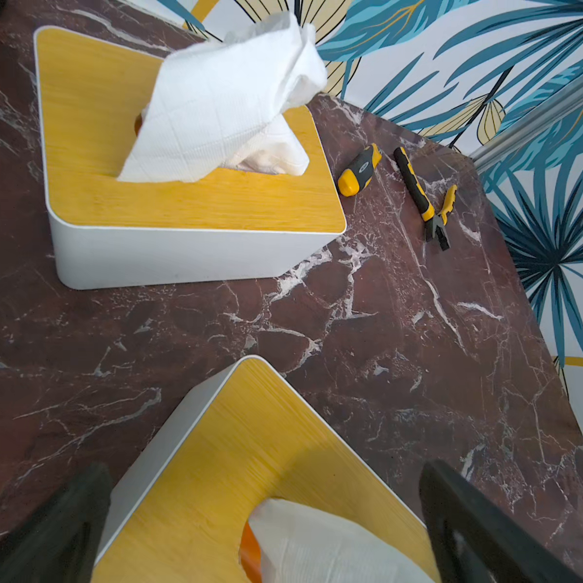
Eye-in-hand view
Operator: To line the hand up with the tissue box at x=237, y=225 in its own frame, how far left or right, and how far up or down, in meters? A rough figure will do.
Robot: It's 0.02 meters to the left and 0.03 meters up in the gripper's frame.
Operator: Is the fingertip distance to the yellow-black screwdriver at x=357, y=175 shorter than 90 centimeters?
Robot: yep
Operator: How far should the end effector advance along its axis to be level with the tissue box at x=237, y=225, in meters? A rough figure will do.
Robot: 0.15 meters along the approach axis.
